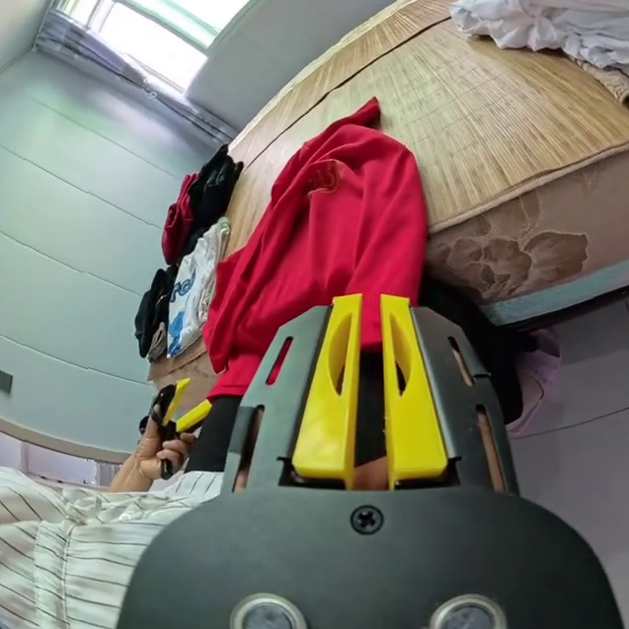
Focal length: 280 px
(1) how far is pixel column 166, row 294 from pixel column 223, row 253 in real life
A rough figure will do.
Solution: About 35 cm
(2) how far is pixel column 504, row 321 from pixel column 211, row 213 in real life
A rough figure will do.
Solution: About 112 cm
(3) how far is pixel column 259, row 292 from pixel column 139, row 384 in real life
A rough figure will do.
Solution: About 230 cm
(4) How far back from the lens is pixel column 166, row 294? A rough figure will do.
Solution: About 104 cm
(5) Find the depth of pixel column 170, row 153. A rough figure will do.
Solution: About 275 cm
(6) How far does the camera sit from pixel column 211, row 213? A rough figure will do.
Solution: About 111 cm
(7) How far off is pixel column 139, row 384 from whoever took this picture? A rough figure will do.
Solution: About 221 cm
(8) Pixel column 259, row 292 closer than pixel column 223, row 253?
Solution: Yes
